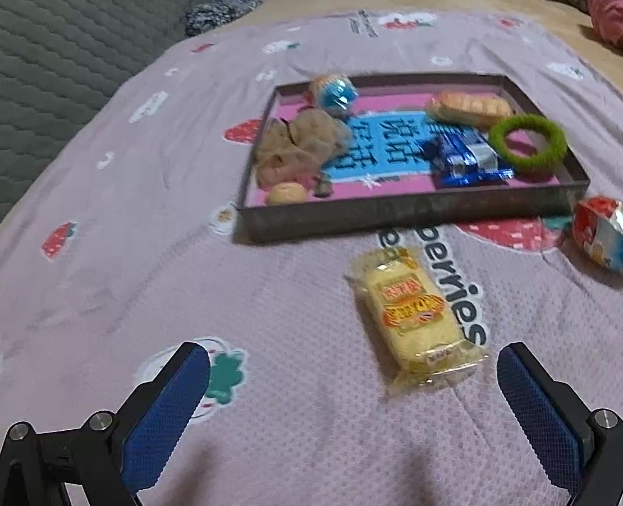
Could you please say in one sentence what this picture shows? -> A robot gripper's two jaws reach toward a wrapped yellow snack, with a shallow tray of small items behind it.
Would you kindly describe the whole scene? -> A shallow dark-rimmed tray with a pink and blue base holds a brown scrunchie-like item, a green ring, a blue packet and a few other small things. In front of it lies a yellow snack in clear wrapping, and a red, white and blue package sits at the right edge. Two black gripper jaws with blue textured pads come in from the bottom corners, and a grey quilted surface is visible at the upper left.
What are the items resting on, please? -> They are resting on a pale pinkish-purple cloth printed with strawberries and lettering.
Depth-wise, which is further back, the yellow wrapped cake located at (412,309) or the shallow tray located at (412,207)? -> shallow tray
